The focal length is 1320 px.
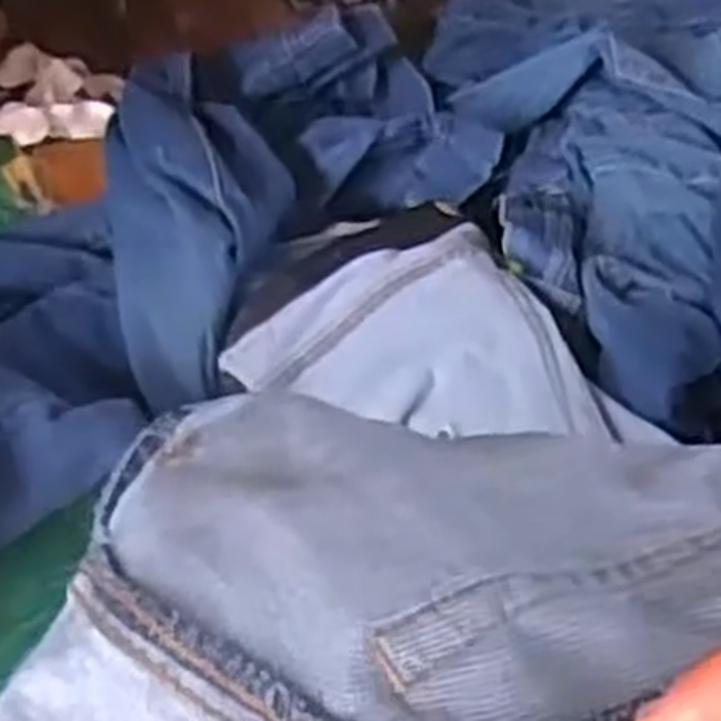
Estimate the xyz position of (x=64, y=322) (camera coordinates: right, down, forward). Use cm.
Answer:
(-18.2, -2.4, 83.8)

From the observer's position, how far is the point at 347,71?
3.223ft

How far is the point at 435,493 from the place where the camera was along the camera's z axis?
1.033 ft

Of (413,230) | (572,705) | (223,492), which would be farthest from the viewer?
(413,230)

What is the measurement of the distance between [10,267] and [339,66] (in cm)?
28.3

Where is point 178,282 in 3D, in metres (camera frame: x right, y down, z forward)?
(-0.111, -0.048, 0.822)

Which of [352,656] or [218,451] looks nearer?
[352,656]

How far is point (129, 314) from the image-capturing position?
32.86 inches

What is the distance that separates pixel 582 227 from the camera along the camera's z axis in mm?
843

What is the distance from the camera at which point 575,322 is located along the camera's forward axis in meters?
0.755

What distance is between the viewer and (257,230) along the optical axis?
0.826 meters

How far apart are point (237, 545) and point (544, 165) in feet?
2.023

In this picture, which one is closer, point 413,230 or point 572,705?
point 572,705

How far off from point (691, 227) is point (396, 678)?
22.70 inches

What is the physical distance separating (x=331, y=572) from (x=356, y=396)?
1.521 feet

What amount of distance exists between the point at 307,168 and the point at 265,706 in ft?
2.132

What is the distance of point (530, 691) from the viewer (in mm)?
267

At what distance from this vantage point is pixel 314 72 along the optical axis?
98.7cm

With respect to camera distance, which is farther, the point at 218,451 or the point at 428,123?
the point at 428,123

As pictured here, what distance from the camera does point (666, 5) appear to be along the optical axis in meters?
1.054

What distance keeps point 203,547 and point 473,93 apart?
2.302ft

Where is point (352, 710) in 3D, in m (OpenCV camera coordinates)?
(-0.001, 0.069, 0.267)

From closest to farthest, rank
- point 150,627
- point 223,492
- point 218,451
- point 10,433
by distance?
point 150,627
point 223,492
point 218,451
point 10,433
